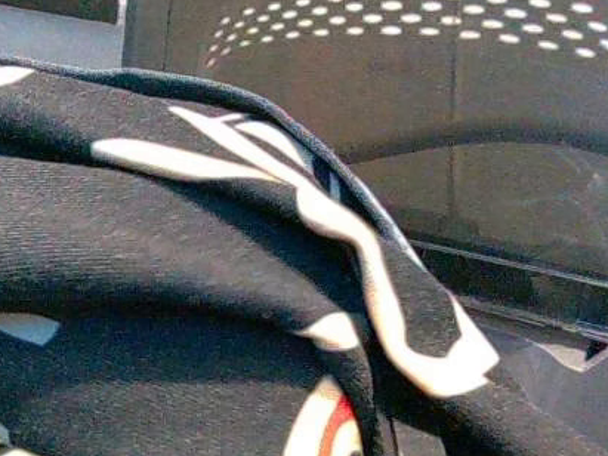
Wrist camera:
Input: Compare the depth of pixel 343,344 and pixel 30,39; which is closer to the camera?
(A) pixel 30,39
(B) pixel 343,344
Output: B
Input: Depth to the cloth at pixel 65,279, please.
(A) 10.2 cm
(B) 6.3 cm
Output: B
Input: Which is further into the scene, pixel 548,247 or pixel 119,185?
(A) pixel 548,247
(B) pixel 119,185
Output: A
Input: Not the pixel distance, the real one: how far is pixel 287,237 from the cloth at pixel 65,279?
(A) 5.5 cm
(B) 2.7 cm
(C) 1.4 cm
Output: B
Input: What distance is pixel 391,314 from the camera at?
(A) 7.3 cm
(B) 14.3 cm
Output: A
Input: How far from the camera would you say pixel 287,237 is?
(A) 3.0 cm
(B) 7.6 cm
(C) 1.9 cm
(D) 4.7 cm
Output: B
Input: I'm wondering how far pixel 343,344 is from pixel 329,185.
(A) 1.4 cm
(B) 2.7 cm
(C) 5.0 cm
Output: B
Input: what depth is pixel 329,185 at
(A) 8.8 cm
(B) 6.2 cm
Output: A
